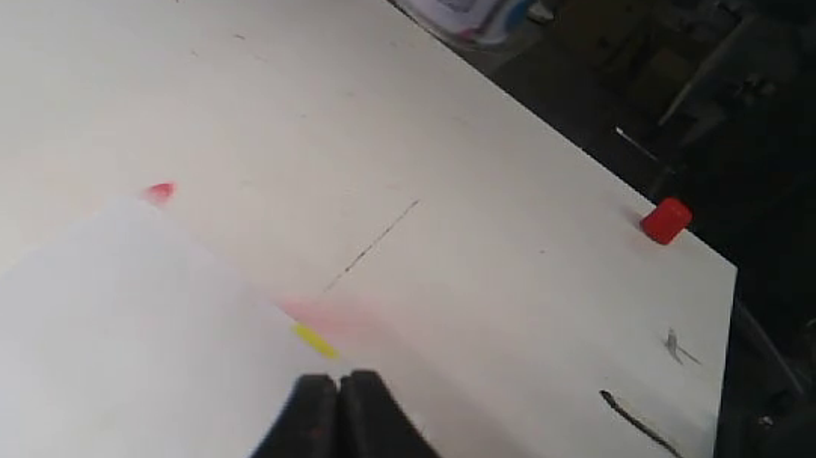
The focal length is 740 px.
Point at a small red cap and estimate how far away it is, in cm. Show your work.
Position in the image: (670, 217)
Opposite edges: (649, 237), (682, 204)
Size in the image = √((682 − 649)² + (237 − 204)²) = 47 px
Real size ≈ 4.4 cm
Distance from the camera = focal length × real size / size in the image = 740 × 4.4 / 47 = 69.3 cm
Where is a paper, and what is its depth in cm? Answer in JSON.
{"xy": [47, 428], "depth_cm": 33.2}
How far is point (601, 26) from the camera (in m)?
3.479
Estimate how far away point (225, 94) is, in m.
0.579
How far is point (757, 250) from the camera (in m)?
1.670
